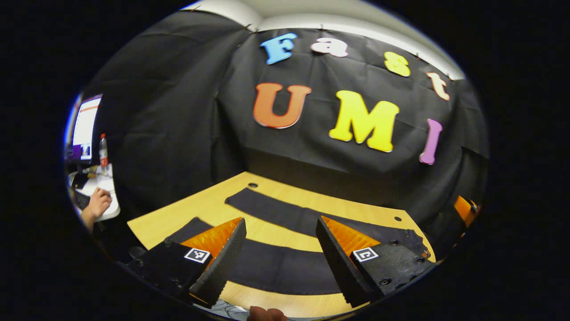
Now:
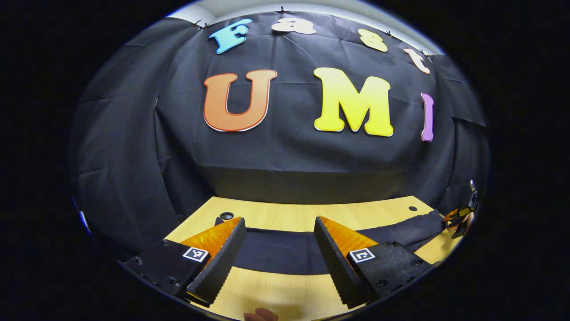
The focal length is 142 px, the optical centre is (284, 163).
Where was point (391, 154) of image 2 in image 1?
[386, 166]
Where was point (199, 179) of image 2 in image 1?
[238, 156]
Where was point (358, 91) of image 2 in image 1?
[368, 112]
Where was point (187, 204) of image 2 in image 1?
[221, 174]
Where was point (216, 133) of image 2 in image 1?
[260, 126]
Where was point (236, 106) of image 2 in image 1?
[277, 110]
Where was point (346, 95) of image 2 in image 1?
[357, 114]
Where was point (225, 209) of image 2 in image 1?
[252, 181]
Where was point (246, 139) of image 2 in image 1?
[280, 134]
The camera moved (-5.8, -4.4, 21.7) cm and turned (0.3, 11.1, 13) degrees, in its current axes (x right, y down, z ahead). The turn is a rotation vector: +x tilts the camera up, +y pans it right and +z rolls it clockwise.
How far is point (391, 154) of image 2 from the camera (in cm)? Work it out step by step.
Same point in image 1: (386, 166)
Lens distortion: too large to triangulate
Estimated depth ≈ 48.6 cm
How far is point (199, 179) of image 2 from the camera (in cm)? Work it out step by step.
Same point in image 1: (238, 156)
Lens distortion: too large to triangulate
Estimated depth ≈ 59.5 cm
